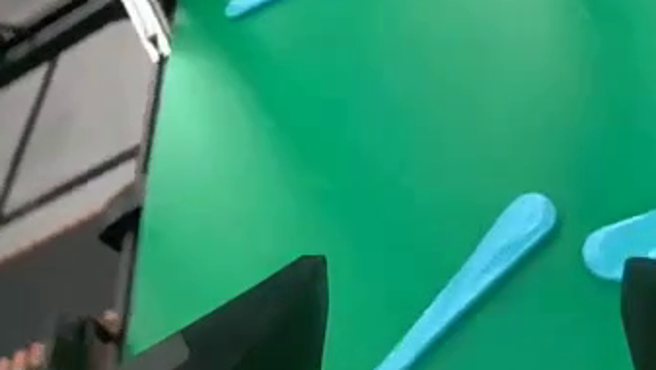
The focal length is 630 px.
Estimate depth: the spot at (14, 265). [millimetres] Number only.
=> 2236
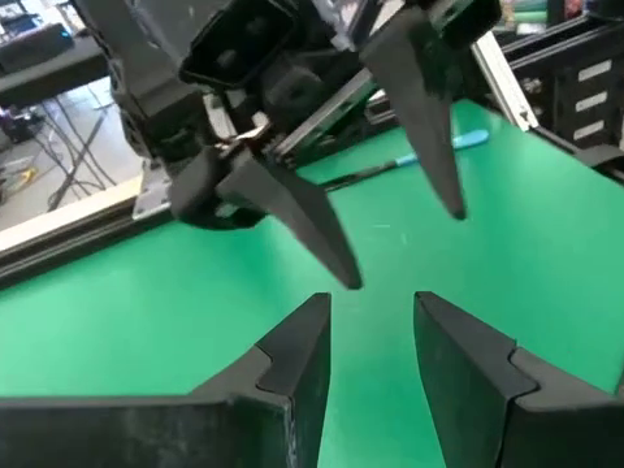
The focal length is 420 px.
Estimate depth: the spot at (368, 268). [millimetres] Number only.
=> 353
